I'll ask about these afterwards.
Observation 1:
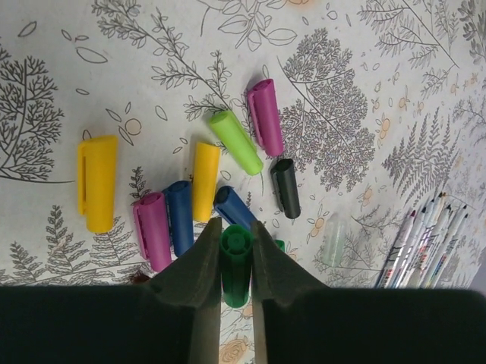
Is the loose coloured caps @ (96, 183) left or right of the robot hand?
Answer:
I'm going with left.
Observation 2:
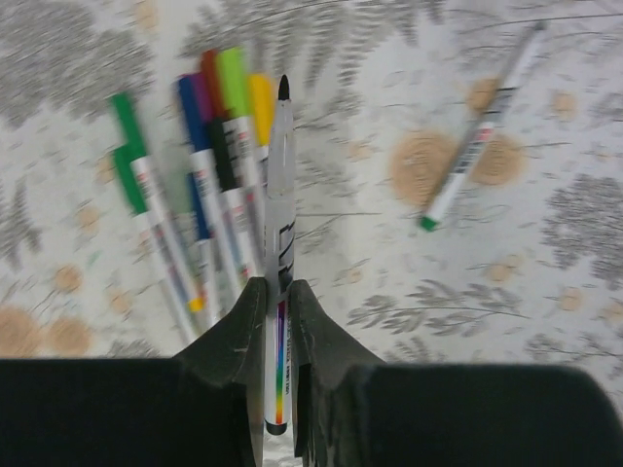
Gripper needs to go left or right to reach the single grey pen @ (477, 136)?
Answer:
The single grey pen @ (477, 136)? right.
